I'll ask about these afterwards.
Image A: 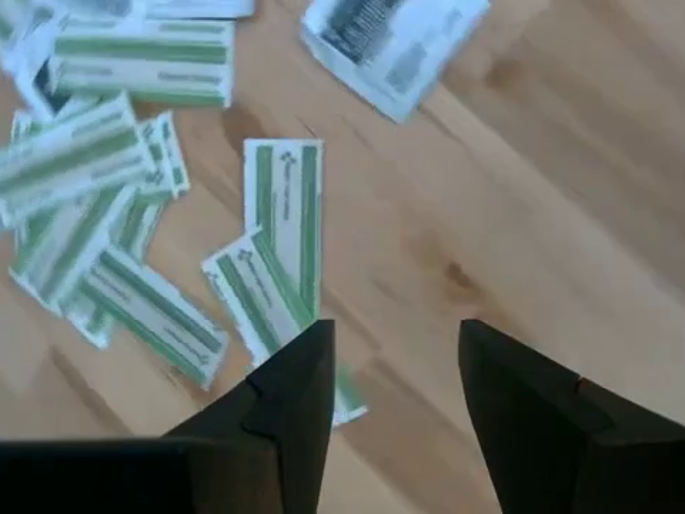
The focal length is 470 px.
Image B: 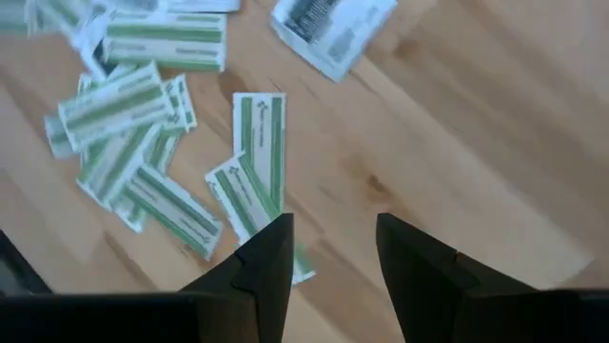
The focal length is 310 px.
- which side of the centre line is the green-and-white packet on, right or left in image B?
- left
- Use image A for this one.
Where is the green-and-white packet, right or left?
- left
